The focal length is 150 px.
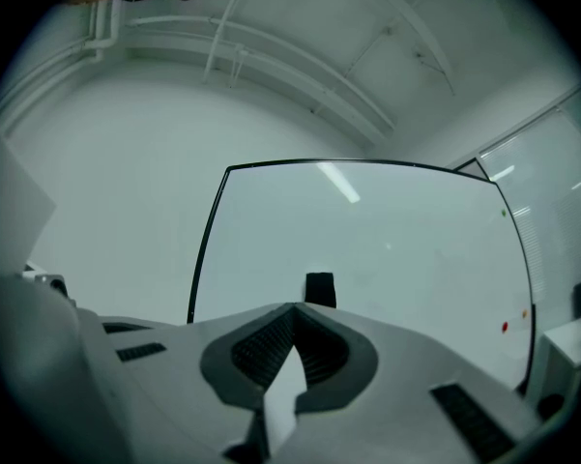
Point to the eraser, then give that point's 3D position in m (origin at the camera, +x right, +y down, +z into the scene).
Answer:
[320, 290], at (0.053, 0.106, 0.250)

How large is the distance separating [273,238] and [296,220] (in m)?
0.068

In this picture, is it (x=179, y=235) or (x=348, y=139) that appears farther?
(x=348, y=139)

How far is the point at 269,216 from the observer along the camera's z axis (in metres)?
0.360

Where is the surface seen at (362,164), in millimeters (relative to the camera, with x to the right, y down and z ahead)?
(214, -202, 386)

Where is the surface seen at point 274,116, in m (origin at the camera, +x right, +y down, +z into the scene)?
(-0.167, -1.112, 1.179)

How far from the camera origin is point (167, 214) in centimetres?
55.0

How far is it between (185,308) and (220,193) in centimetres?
47.5

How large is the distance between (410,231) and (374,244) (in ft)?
0.347

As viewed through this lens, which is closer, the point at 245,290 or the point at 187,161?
the point at 245,290

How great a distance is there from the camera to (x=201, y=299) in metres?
0.301

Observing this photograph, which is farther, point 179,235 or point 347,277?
point 179,235

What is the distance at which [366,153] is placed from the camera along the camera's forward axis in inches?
78.63

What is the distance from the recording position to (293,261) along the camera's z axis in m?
0.308

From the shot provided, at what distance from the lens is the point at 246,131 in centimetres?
94.7

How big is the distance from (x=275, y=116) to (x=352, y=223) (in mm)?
1433

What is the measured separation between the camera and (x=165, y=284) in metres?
0.469

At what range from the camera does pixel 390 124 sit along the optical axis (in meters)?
1.498
